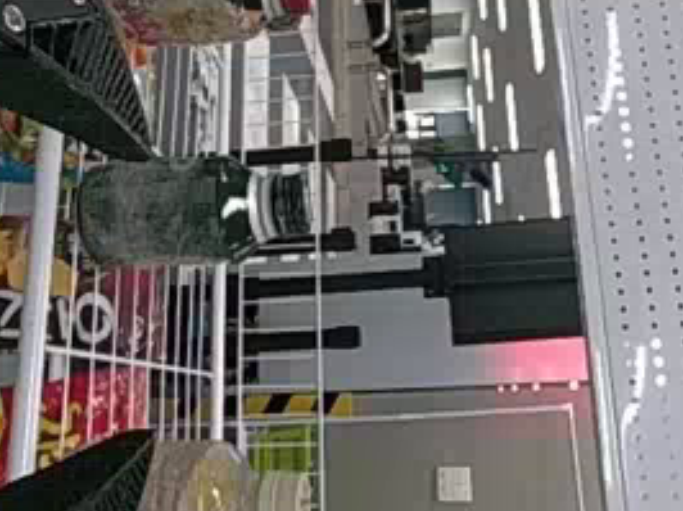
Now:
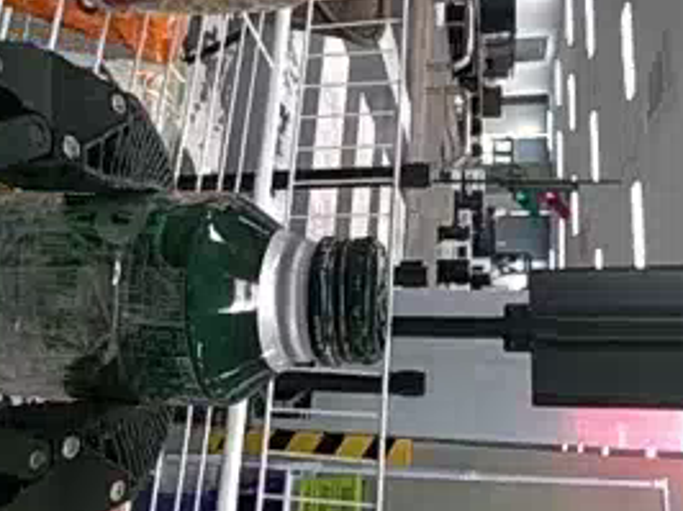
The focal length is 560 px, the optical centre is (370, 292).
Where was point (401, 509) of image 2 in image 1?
[342, 453]
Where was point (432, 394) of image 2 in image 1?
[367, 344]
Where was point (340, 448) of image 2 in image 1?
[287, 406]
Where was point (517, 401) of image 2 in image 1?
[439, 343]
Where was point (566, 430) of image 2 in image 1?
[486, 367]
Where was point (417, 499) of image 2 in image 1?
[356, 442]
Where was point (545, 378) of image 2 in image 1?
[460, 319]
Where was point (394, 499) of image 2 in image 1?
[339, 446]
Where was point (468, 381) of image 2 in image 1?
[399, 335]
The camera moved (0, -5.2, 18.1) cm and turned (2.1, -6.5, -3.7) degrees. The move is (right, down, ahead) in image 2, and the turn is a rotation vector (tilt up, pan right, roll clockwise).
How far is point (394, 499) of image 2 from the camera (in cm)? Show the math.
In image 1: (339, 446)
Lens distortion: small
With the camera's turn undone = (339, 446) rotated by (-2.1, 6.5, 3.7) degrees = (392, 468)
Shift in y = 468 − 499 = -31 px
Pixels from centre = 468 − 292 = 176 px
Depth = (focal length × move down − pixels from centre × move ahead) / shift = (560 × (-5.2) − 176 × 18.1) / (-31) = (-2912 − 3185.6) / (-31) = -6097.6 / (-31) = 196.7 cm
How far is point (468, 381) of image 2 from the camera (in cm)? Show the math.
In image 1: (399, 335)
Lens distortion: small
With the camera's turn undone = (399, 335) rotated by (-2.1, 6.5, 3.7) degrees = (460, 360)
Shift in y = 360 − 381 = -21 px
Pixels from centre = 360 − 292 = 68 px
Depth = (focal length × move down − pixels from centre × move ahead) / shift = (560 × (-5.2) − 68 × 18.1) / (-21) = (-2912 − 1230.8) / (-21) = -4142.8 / (-21) = 197.3 cm
